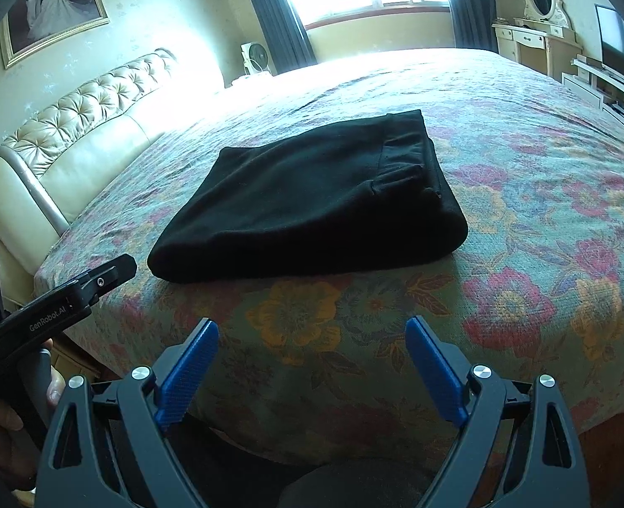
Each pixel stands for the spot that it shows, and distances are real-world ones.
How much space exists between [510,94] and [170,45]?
2.030 metres

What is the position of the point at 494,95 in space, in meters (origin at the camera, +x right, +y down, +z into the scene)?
(0.486, -0.416, 0.459)

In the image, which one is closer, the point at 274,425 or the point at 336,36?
the point at 274,425

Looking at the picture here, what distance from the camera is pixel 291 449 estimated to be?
237 millimetres

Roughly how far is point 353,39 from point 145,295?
325.7cm

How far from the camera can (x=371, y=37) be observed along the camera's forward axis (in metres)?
2.141

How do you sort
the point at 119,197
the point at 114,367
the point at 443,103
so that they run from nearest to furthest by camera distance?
the point at 114,367, the point at 443,103, the point at 119,197

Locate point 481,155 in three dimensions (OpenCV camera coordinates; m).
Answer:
(0.253, -0.145, 0.304)

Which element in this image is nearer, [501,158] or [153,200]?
[501,158]

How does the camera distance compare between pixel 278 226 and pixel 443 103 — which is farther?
pixel 443 103

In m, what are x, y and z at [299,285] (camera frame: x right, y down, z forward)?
(-0.012, 0.030, 0.243)

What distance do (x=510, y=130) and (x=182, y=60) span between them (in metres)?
1.922

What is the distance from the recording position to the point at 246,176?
0.320 m

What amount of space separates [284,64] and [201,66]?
1.399 m

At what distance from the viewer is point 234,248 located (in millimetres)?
237

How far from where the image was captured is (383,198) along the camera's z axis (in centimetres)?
19.7

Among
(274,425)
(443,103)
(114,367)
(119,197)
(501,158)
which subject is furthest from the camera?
(119,197)

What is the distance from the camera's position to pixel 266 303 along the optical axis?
0.242 metres

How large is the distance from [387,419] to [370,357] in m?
0.065

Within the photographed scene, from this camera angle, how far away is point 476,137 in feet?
1.116

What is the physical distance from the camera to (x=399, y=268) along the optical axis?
222mm

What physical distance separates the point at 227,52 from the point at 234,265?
110.96 inches

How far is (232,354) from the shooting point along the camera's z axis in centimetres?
22.8
